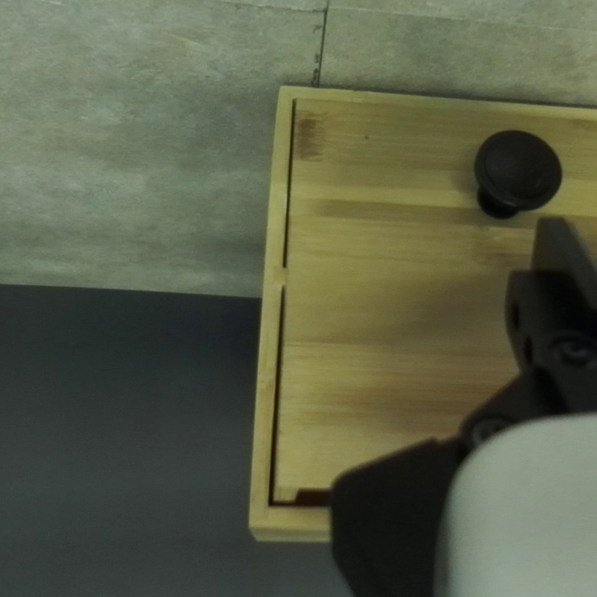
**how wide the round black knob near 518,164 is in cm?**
2.7 centimetres

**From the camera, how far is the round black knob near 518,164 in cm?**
22.8 centimetres

